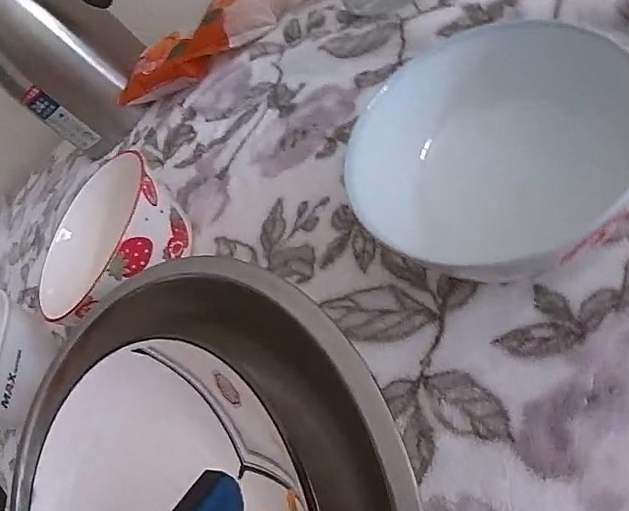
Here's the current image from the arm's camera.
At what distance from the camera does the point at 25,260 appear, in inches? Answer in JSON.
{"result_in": 20.9}
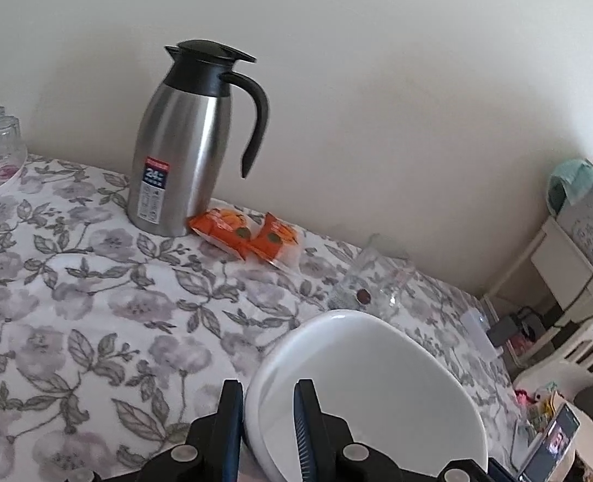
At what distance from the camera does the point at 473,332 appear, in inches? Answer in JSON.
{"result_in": 23.3}
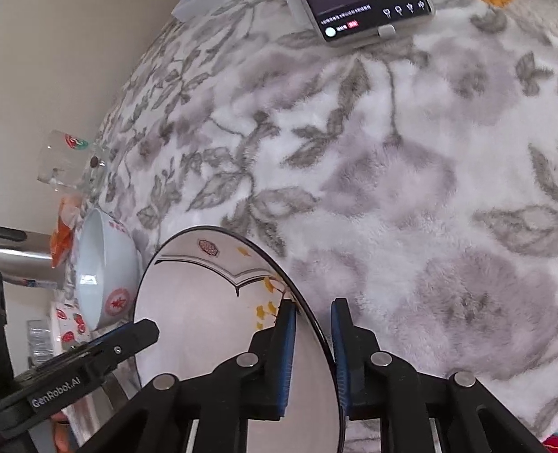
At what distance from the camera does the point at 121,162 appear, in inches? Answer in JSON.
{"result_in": 12.1}
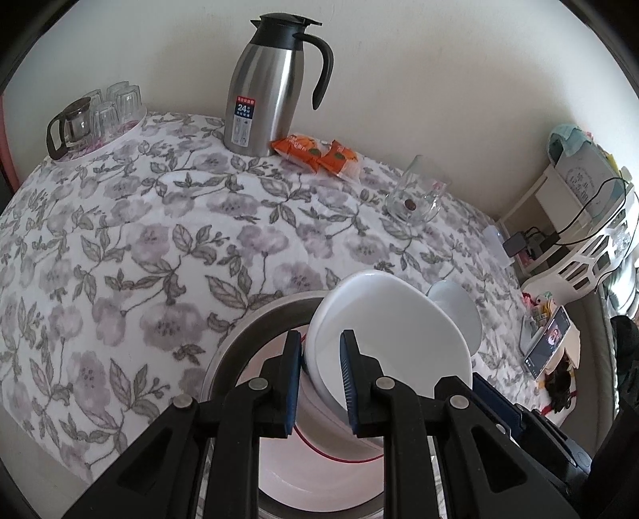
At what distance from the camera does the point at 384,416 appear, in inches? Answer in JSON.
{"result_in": 2.6}
